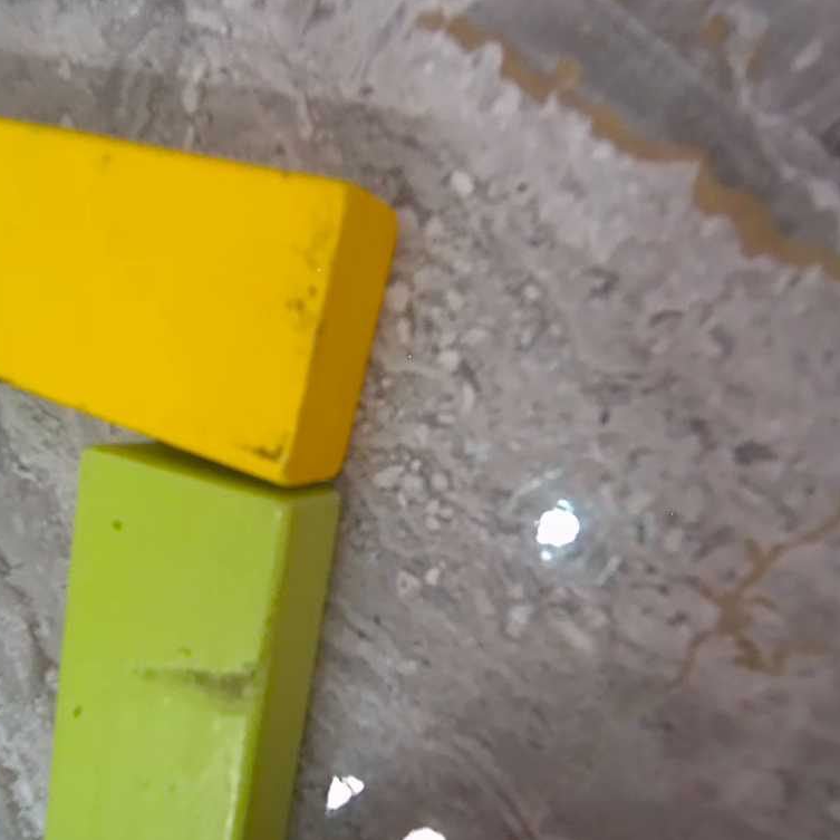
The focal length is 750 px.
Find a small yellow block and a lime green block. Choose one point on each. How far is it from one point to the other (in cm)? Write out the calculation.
Small yellow block: at (150, 283), depth: about 8.5 cm
Lime green block: at (202, 553), depth: about 8.6 cm
Difference across the image: about 2.9 cm
Depth difference = 8.6 - 8.5 = 0.1 cm
Distance = sqrt(difference across the image^2 + depth difference^2) = sqrt(2.9^2 + 0.1^2) = 2.9 cm
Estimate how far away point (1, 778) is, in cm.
12.7
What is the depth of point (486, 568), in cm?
8.8
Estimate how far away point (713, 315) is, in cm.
7.5
